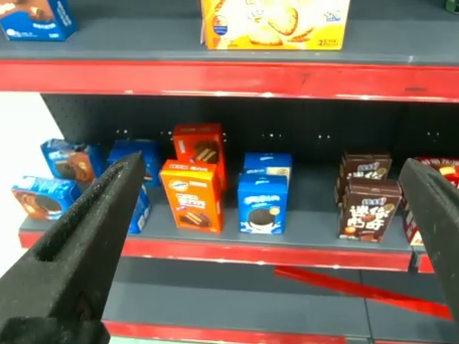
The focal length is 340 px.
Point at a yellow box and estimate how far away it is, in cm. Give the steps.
Position in the image: (248, 24)
Endpoints: (202, 25), (345, 25)
Apparent size = 345 − 202 = 143 px
Real size ≈ 16.8 cm
Depth = focal length × real size / apparent size = 340 × 16.8 / 143 = 39.9 cm
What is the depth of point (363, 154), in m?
0.670
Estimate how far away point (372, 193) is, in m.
0.602
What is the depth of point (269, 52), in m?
0.412
